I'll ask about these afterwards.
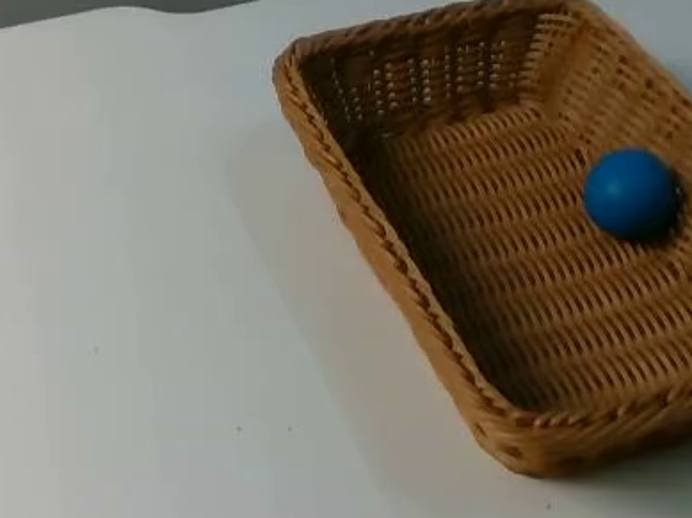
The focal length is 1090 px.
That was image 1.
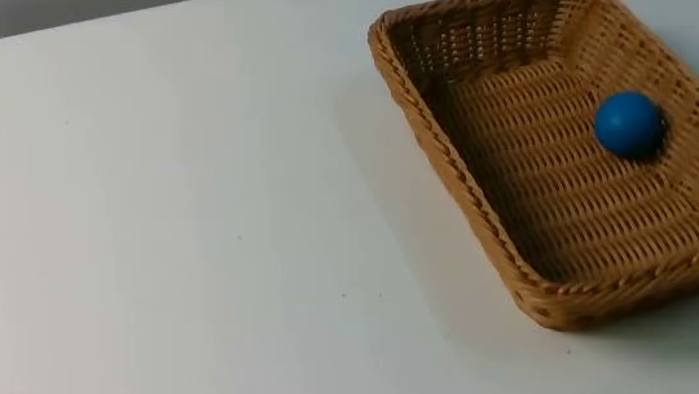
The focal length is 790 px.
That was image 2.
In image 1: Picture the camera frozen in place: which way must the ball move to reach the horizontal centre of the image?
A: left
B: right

A

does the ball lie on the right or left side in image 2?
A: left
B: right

B

